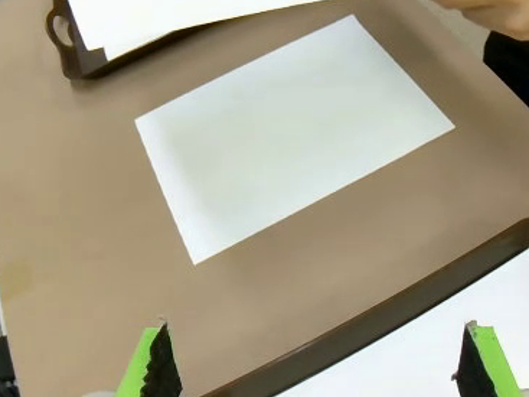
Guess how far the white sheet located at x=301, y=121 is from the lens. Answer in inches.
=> 21.5 inches.
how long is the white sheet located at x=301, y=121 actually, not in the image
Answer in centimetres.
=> 29.4 centimetres.
